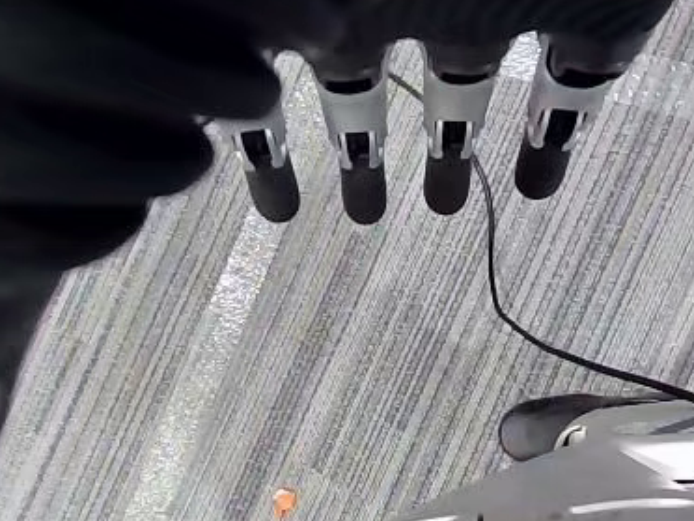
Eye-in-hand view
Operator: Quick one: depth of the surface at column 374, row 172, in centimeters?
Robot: 18.0 cm, roughly.
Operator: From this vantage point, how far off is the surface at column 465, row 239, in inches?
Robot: Somewhere near 23.7 in.
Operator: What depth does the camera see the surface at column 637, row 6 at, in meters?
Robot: The surface at column 637, row 6 sits about 0.083 m away.
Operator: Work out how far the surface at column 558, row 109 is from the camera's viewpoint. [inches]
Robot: Close to 5.5 in.
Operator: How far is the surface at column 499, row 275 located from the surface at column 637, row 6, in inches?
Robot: The distance is about 20.4 in.
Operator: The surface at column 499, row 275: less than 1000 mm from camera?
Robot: Yes
